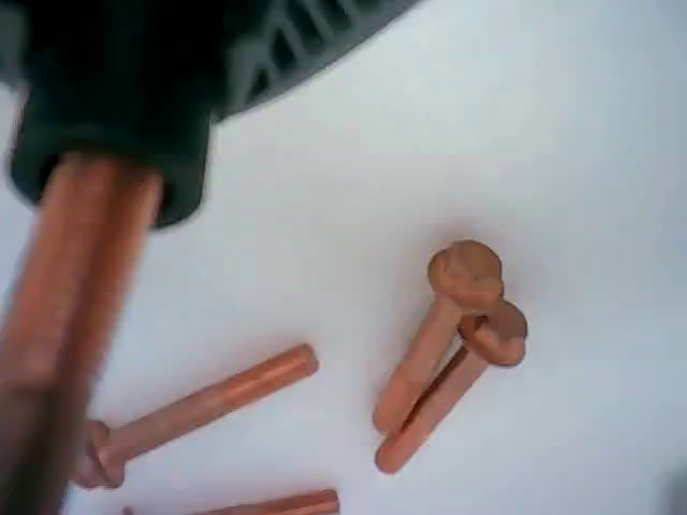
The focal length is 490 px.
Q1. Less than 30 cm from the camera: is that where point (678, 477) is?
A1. yep

